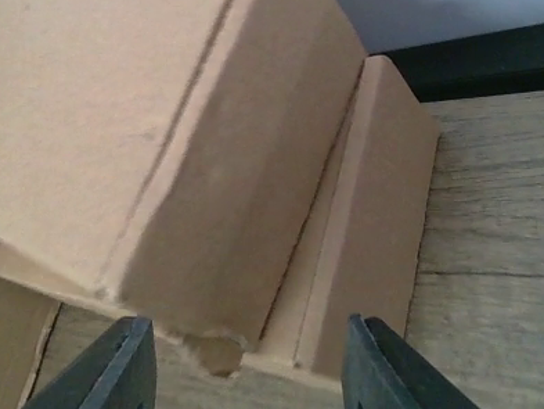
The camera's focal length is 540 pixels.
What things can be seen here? Brown cardboard, two dark gripper fingers, a wood-look surface, and a black strip beside a pale grey area.
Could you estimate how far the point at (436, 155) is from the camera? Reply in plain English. Roughly 19.3cm from the viewpoint.
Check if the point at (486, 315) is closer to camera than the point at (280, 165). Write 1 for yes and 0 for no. 0
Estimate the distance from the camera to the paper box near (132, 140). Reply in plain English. 12.2cm, roughly.
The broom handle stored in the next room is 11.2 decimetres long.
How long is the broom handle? 11.2 decimetres
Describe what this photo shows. A brown cardboard box with folded flaps fills much of the view, resting on a wood-look surface. Two dark gripper fingers reach in from the bottom edge. A black strip and a pale grey area are in the upper right corner.
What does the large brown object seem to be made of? Cardboard
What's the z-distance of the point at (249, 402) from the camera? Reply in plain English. Looks like 20.1cm.
